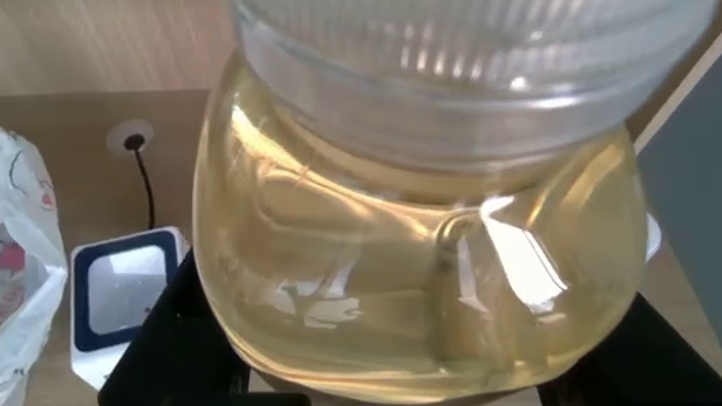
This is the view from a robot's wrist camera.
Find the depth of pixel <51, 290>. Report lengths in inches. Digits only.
11.5
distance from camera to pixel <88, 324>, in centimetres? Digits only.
32.3
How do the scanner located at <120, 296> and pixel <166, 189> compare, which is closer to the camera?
scanner located at <120, 296>
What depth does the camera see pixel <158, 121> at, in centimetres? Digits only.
53.9
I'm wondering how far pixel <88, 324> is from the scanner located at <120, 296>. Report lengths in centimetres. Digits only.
2.9
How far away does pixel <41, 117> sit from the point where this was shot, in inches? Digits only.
21.3
